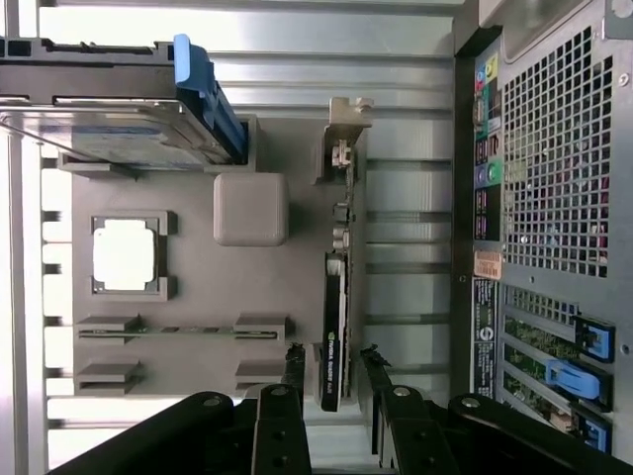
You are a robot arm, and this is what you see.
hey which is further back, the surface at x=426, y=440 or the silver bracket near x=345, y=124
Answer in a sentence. Depth comparison of the surface at x=426, y=440 and the silver bracket near x=345, y=124: the farther is the silver bracket near x=345, y=124.
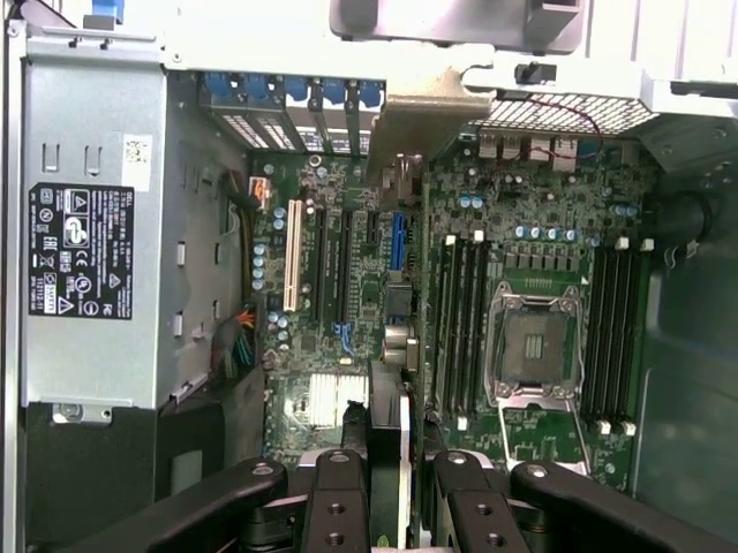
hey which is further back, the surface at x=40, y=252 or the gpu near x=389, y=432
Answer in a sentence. Depth comparison of the surface at x=40, y=252 and the gpu near x=389, y=432: the farther is the surface at x=40, y=252.
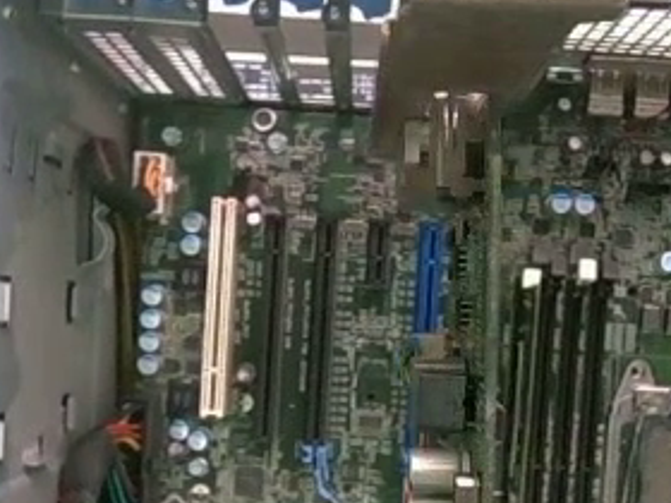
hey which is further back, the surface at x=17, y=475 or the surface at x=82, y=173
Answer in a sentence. Depth comparison of the surface at x=17, y=475 and the surface at x=82, y=173: the farther is the surface at x=82, y=173.
